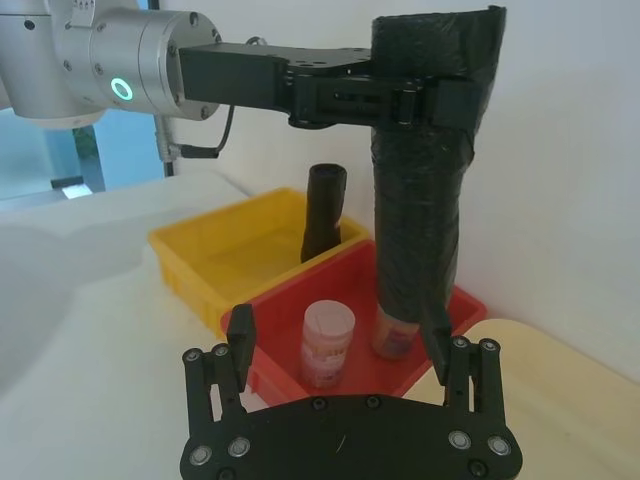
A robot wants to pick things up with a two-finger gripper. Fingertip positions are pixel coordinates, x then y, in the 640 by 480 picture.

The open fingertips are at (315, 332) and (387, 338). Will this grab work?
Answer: No

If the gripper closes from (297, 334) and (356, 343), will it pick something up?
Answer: Yes

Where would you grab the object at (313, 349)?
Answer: [[292, 333], [361, 343]]

